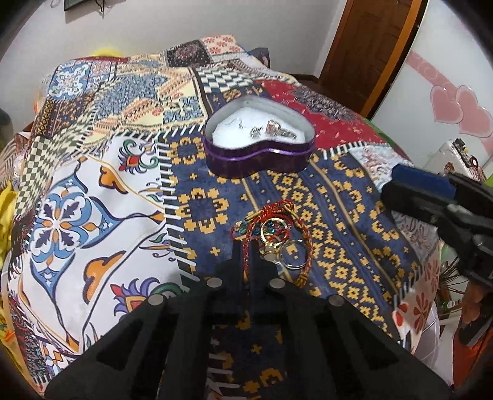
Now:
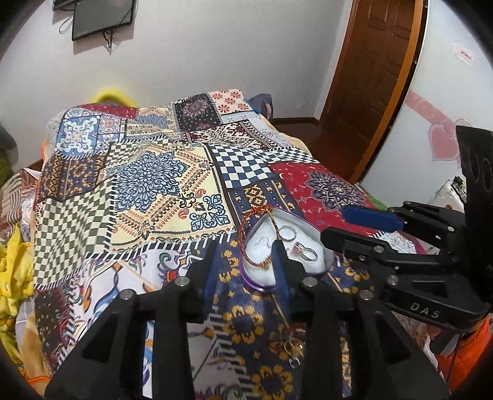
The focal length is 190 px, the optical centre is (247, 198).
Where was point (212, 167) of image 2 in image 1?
[192, 78]
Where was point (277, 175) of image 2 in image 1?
[259, 84]
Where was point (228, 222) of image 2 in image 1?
[202, 115]
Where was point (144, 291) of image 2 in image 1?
[100, 173]
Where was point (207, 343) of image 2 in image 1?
[150, 225]
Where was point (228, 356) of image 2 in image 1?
[174, 245]
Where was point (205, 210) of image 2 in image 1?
[180, 107]
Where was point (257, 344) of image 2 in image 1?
[216, 235]
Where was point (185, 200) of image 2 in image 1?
[162, 102]
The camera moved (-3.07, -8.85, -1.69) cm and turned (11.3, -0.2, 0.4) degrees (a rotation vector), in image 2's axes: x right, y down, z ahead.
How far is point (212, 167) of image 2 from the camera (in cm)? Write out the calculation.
Same point in image 1: (192, 78)
Lens distortion: too large to triangulate
Depth by eye ≈ 30.0 cm
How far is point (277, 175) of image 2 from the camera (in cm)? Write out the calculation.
Same point in image 1: (259, 84)
Lens distortion: too large to triangulate
Depth by eye ≈ 30.9 cm
